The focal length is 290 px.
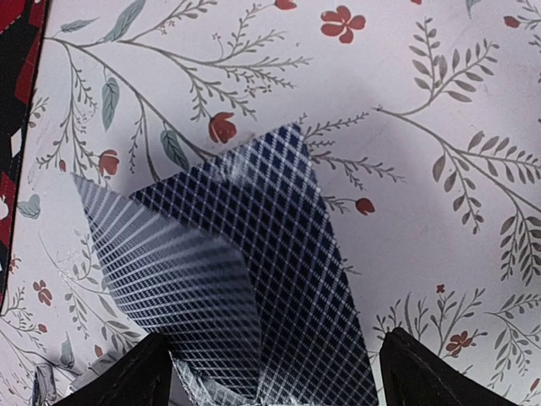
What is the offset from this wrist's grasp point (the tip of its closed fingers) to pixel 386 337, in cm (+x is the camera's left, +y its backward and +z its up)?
(-4.2, 0.0, 0.1)

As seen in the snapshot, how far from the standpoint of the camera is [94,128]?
0.108 m

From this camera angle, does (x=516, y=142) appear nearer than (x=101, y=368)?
Yes

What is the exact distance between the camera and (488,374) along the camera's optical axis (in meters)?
0.099

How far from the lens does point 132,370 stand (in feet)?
0.222

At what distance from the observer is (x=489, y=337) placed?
0.097m

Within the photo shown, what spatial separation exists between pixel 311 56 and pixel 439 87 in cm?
5.0

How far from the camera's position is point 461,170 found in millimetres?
92

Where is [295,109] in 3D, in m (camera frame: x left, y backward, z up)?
(-0.008, -0.097, 0.032)

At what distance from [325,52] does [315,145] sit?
1.36 inches

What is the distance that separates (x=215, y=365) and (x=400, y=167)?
0.095 m

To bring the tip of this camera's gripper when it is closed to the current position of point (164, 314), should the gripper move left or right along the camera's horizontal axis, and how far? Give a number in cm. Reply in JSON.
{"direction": "left", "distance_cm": 3.8}

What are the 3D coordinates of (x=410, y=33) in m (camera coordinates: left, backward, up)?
(-0.053, -0.089, 0.064)

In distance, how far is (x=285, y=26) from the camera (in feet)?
0.309

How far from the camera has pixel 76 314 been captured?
0.397 ft

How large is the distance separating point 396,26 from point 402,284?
3.90 inches

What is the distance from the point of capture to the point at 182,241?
0.082 metres

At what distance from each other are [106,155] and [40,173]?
0.048 meters

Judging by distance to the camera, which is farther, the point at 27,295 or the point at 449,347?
the point at 27,295

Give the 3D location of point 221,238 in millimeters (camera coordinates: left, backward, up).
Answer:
(14, -82, -11)

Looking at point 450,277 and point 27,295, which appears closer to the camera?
point 450,277

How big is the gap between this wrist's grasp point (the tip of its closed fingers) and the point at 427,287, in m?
0.063

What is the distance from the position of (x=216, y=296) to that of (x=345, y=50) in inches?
3.71

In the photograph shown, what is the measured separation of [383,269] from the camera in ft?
0.328

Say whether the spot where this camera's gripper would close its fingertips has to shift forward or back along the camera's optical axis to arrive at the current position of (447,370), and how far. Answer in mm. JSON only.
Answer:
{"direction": "back", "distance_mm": 34}
